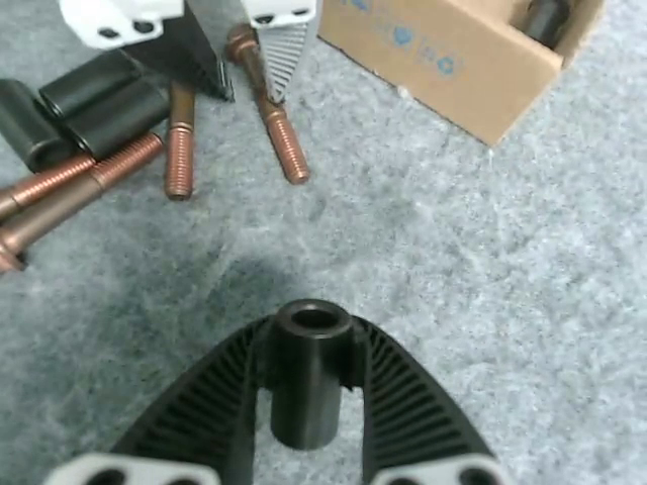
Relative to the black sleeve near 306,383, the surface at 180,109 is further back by 7 centimeters.
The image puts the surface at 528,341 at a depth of 17 centimeters.
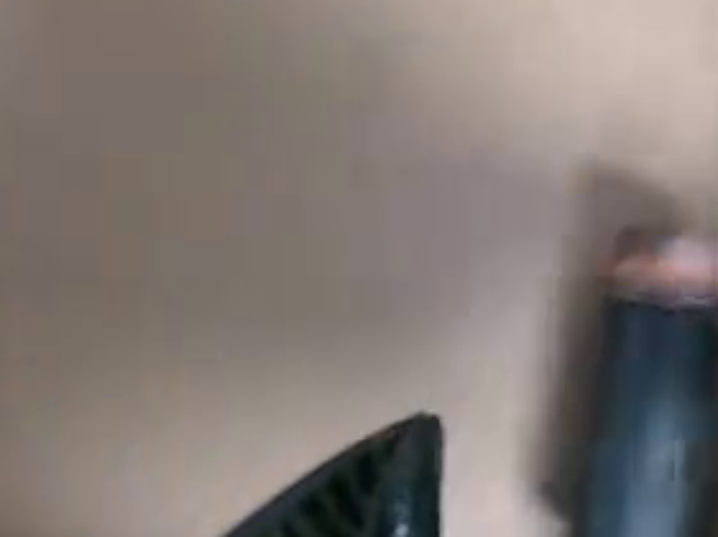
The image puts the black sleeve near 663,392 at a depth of 14 centimeters.
